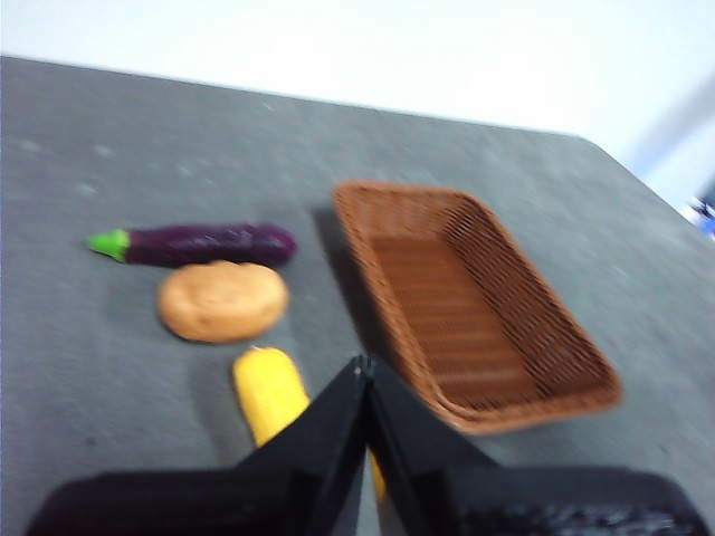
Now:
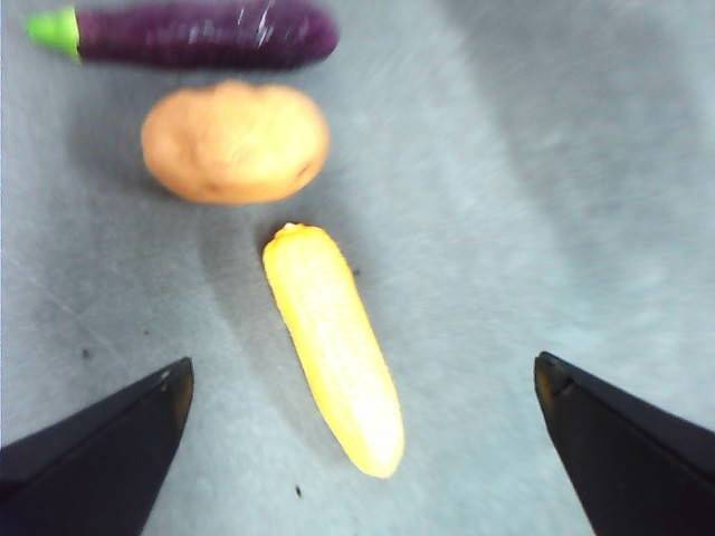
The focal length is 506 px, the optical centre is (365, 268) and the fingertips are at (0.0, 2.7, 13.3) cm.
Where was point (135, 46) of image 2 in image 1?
[160, 249]
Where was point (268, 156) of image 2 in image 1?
[244, 298]
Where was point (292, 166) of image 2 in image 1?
[260, 306]
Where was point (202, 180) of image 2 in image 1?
[197, 314]
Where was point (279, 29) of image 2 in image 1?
[256, 239]
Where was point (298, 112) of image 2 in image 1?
[267, 274]
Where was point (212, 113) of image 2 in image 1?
[209, 273]
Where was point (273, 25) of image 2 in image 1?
[252, 237]
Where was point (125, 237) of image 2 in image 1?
[134, 365]
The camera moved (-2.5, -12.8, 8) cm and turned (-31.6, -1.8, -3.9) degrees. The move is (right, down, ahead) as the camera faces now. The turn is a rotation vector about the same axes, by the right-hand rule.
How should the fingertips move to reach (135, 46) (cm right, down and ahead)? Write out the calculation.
Same point in image 1: (160, 249)
Lens distortion: small
With the camera's turn undone = (160, 249) rotated by (31.6, 1.8, 3.9) degrees = (151, -85)
Shift in y = -85 - 46 = -131 px
Pixels from centre = -85 - 268 = -353 px
Depth = (focal length * move down - pixels from centre * move ahead) / shift = (506 * (-12.8) - (-353) * 8) / (-131) = (-6476.8 - (-2824)) / (-131) = -3652.8 / (-131) = 27.9 cm
Right of the camera = (x - centre x) * depth / focal length = (135 - 365) * 27.9 / 506 = -12.7 cm
Down from the camera = (y - centre y) * depth / focal length = (46 - 268) * 27.9 / 506 = -12.2 cm
From the fingertips = (right, down, depth) - fingertips = (-12.7, -12.2, 27.9) - (0.0, 2.7, 13.3) = (-12.7, -14.9, 14.6) cm
Would closing now pinch that exact spot? no
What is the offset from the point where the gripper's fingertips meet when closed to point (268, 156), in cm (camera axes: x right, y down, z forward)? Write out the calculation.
Same point in image 1: (244, 298)
Lens distortion: small
With the camera's turn undone = (244, 298) rotated by (31.6, 1.8, 3.9) degrees = (254, -12)
Shift in y = -12 - 156 = -168 px
Pixels from centre = -12 - 268 = -280 px
Depth = (focal length * move down - pixels from centre * move ahead) / shift = (506 * (-12.8) - (-280) * 8) / (-168) = (-6476.8 - (-2240)) / (-168) = -4236.8 / (-168) = 25.2 cm
Right of the camera = (x - centre x) * depth / focal length = (268 - 365) * 25.2 / 506 = -4.8 cm
Down from the camera = (y - centre y) * depth / focal length = (156 - 268) * 25.2 / 506 = -5.6 cm
From the fingertips = (right, down, depth) - fingertips = (-4.8, -5.6, 25.2) - (0.0, 2.7, 13.3) = (-4.8, -8.3, 11.9) cm
Would closing now pinch that exact spot? no
